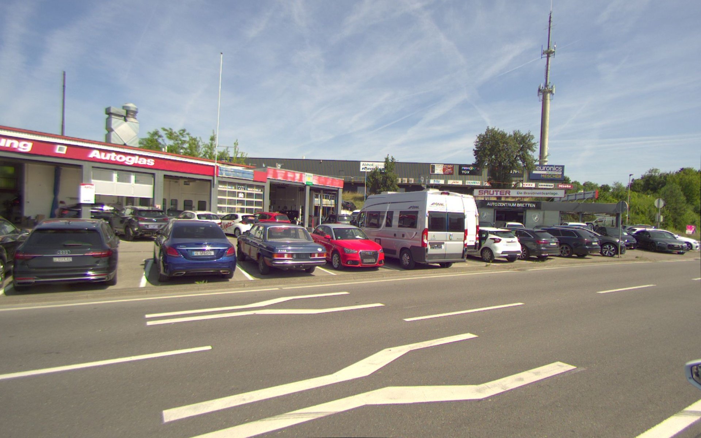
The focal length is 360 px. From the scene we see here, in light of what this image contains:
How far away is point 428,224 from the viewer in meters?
12.0

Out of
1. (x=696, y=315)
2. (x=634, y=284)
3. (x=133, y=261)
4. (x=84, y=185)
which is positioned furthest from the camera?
(x=84, y=185)

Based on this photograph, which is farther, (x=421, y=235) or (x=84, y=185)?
(x=84, y=185)

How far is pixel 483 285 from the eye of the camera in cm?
891

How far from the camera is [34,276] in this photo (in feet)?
23.1

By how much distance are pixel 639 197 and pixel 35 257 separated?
260 ft

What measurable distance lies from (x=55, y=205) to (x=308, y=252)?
1932 cm

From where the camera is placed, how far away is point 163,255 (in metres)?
8.26

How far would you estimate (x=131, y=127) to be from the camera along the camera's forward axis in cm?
3258

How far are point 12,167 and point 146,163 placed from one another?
18244 millimetres

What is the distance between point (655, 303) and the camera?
23.6 ft

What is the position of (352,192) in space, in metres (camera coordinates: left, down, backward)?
(0.10, -5.95, -75.29)

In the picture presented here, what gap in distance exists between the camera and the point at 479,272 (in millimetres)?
11423

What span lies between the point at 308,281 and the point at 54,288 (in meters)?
5.16

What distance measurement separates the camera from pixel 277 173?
98.2 ft

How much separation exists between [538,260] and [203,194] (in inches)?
1038

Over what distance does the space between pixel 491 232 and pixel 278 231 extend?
9268mm

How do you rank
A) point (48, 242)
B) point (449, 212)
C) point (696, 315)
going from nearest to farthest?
point (696, 315) < point (48, 242) < point (449, 212)

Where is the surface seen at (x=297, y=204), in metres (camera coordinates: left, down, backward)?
(6.27, -1.83, -40.10)

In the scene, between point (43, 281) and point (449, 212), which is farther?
point (449, 212)

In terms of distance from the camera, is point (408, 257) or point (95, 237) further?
point (408, 257)

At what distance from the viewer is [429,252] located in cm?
1204

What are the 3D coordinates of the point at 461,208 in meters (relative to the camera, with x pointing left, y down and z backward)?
(-3.84, -0.45, -12.78)
